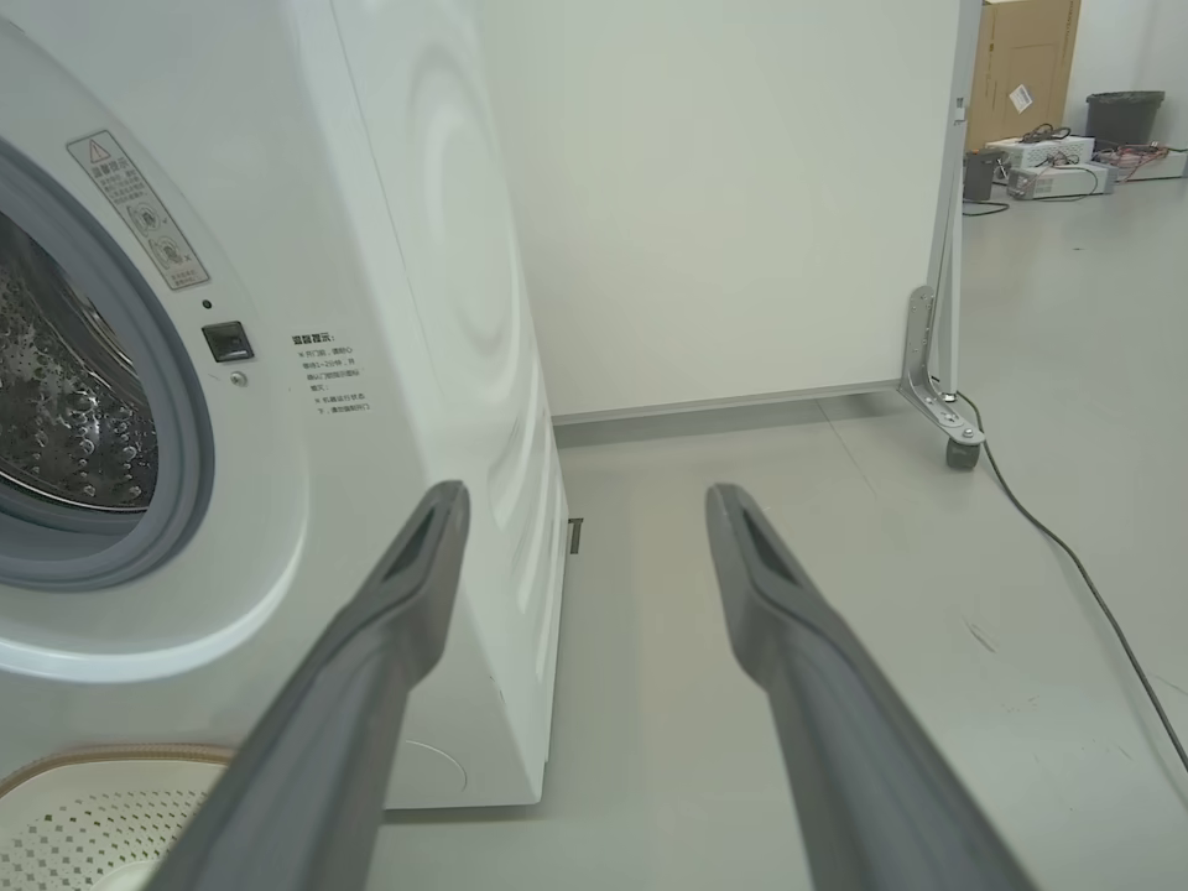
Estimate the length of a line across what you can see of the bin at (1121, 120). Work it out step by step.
Actual size ~ 29.2 cm
Edge pixels: (1086, 123), (1155, 119)
Size in the image = sqrt((1155 - 1086)**2 + (123 - 119)**2) = 69 px
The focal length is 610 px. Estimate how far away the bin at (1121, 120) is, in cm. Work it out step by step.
Depth = focal length * actual size / size in the image = 610 * 29.2 / 69 = 258.1 cm
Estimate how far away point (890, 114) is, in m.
0.773
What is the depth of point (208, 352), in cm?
34.3
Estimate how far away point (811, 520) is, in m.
0.862
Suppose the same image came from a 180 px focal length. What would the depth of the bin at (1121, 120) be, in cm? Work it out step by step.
Depth = focal length * actual size / size in the image = 180 * 29.2 / 69 = 76.2 cm
